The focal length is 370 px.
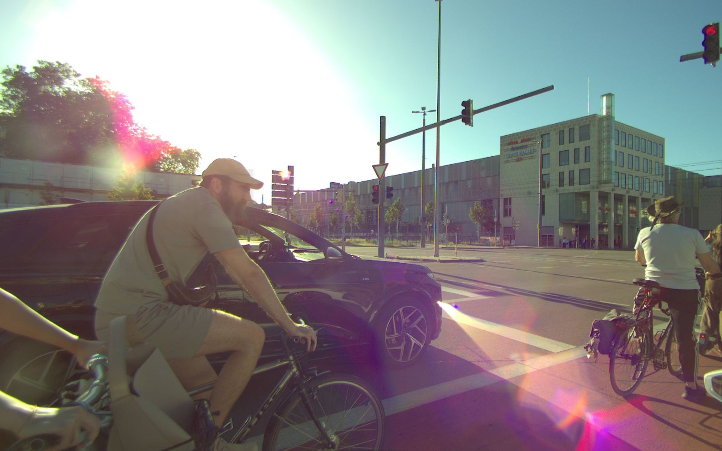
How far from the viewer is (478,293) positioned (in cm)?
830

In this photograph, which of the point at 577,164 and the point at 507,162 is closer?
the point at 577,164

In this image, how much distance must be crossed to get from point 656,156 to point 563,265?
7688 cm

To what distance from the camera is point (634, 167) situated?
68224 millimetres

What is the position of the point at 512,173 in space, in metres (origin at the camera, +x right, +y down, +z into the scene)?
(28.75, -10.20, 71.53)

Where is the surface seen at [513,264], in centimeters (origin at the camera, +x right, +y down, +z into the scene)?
(637, 147, 1572)

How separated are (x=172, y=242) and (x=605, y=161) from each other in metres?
70.9

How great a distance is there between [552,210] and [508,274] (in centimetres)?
6056

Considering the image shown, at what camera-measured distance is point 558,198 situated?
2539 inches

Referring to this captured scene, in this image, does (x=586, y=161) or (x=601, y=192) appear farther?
(x=601, y=192)

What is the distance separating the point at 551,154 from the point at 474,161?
16500 mm

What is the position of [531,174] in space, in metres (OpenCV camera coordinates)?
(30.99, -9.62, 68.45)

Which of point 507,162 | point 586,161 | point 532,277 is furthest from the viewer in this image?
point 507,162

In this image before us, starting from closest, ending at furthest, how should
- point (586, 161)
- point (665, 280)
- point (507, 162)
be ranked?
point (665, 280)
point (586, 161)
point (507, 162)

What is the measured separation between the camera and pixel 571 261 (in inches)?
711

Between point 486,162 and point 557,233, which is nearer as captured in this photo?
point 557,233

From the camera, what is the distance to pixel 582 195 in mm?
64523

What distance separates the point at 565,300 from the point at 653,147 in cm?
8508

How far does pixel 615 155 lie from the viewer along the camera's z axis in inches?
2524

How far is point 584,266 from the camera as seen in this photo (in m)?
15.3

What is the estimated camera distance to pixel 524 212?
6945 centimetres

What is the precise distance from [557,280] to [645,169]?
3039 inches

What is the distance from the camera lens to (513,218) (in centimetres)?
6757
